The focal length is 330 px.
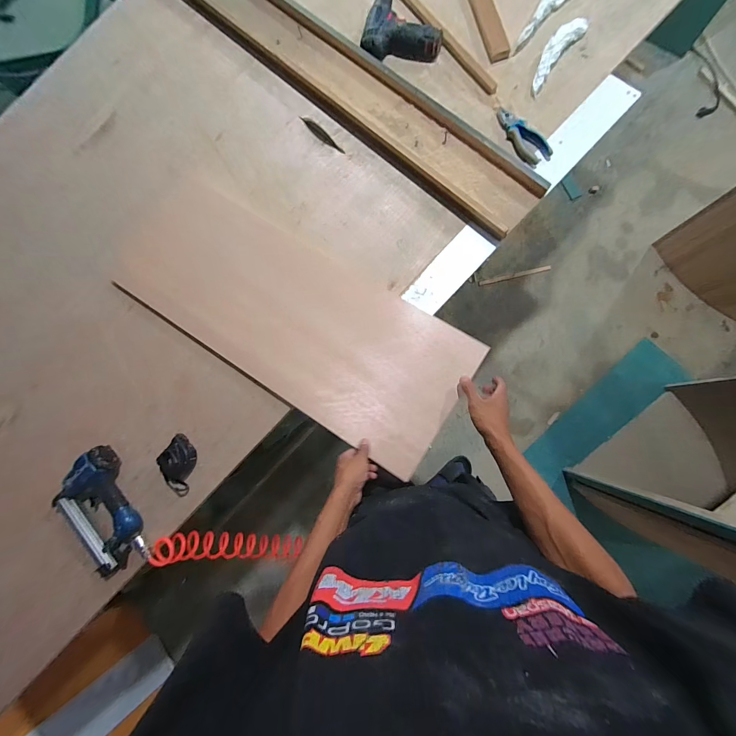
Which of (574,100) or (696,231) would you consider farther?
(696,231)

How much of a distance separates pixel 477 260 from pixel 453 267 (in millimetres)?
53

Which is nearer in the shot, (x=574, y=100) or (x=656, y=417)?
(x=574, y=100)

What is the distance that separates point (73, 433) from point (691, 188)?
2394mm

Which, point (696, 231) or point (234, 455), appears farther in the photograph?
point (696, 231)

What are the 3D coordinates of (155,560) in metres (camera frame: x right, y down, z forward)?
(-0.449, 0.408, 0.695)

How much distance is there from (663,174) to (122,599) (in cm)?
303.5

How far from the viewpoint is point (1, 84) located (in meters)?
1.432

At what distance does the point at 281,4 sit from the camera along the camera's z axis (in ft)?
2.759

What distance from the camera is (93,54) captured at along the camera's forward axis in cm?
90.3

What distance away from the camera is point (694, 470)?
4.356 ft

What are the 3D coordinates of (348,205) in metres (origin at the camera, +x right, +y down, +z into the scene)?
(-0.046, -0.375, 0.758)

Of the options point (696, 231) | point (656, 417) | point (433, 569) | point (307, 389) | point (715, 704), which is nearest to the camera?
point (715, 704)

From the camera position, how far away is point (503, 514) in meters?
0.550

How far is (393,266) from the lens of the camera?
0.731 meters

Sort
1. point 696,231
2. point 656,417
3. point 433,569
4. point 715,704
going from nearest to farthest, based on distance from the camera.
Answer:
point 715,704 < point 433,569 < point 696,231 < point 656,417

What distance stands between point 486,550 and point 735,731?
19.4 cm

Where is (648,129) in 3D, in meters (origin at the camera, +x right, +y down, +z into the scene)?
(1.264, -1.073, 1.481)

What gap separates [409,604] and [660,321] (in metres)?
1.658

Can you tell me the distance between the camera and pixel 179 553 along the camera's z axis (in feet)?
2.325

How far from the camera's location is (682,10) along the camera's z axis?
1.372 meters

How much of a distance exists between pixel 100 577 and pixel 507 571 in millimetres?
852

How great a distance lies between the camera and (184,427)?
2.440ft
